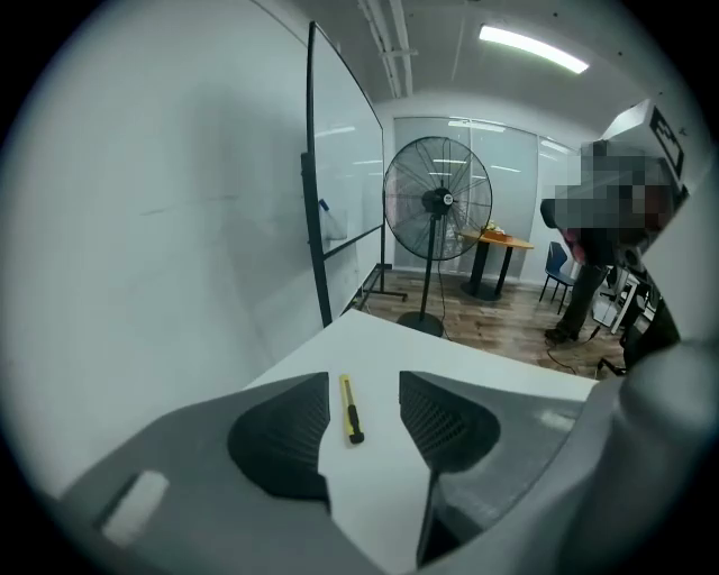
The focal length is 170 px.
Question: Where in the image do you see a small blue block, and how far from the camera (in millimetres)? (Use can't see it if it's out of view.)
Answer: can't see it

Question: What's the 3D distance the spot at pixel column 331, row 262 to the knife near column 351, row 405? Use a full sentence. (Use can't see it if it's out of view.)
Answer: distance from the spot at pixel column 331, row 262 to the knife near column 351, row 405 is roughly 1084 mm

